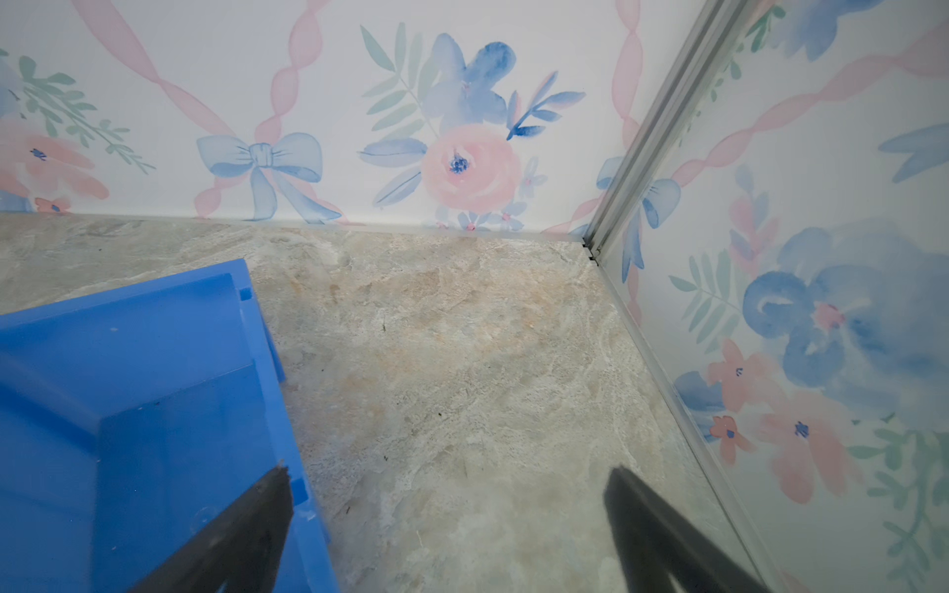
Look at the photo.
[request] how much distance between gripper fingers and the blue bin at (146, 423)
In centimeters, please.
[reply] 31.2
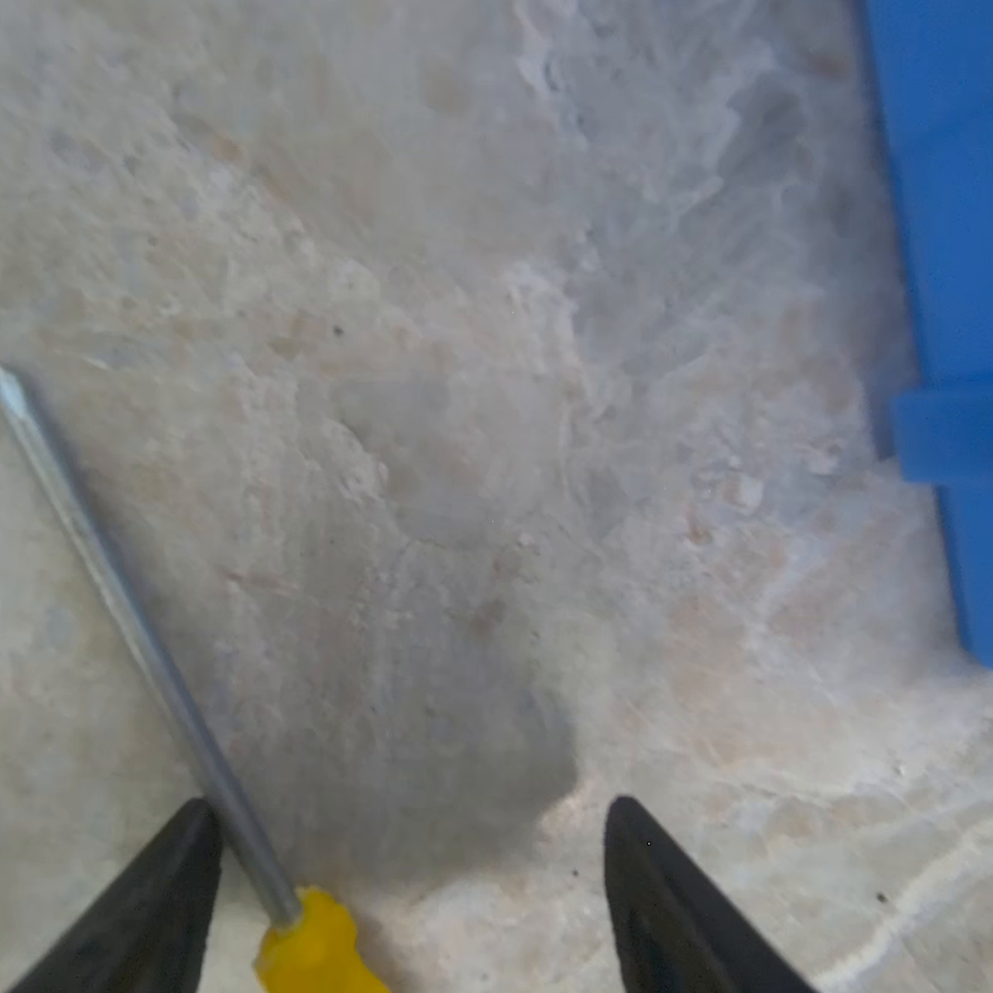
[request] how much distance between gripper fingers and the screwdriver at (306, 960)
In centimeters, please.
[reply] 2.9
